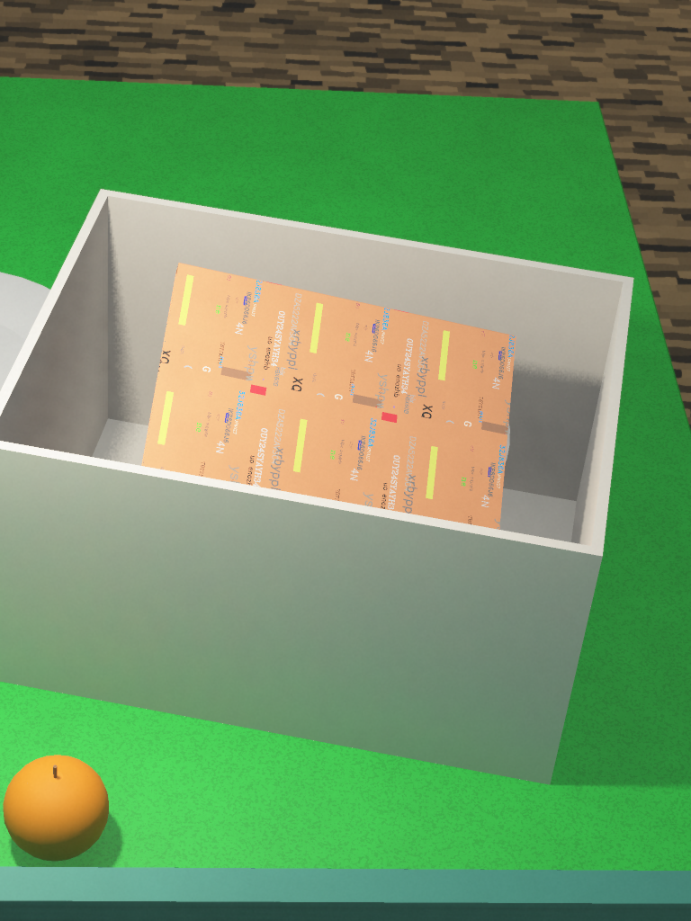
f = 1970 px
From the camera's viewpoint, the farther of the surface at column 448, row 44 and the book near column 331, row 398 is the surface at column 448, row 44.
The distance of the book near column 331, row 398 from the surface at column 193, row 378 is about 0.3 feet.
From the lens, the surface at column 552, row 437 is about 5.0 feet away.
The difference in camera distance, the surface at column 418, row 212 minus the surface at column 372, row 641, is 1.9 feet.
